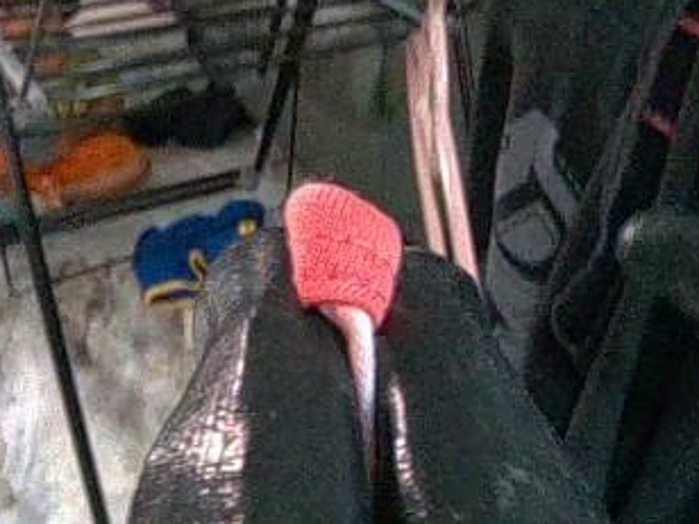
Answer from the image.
| point (x=477, y=429) depth value | 68 mm |
| camera-to-point (x=600, y=44) distance | 577 mm |
| point (x=666, y=28) / point (x=477, y=429) distance | 523 mm |
| point (x=228, y=366) observed depth | 70 mm |
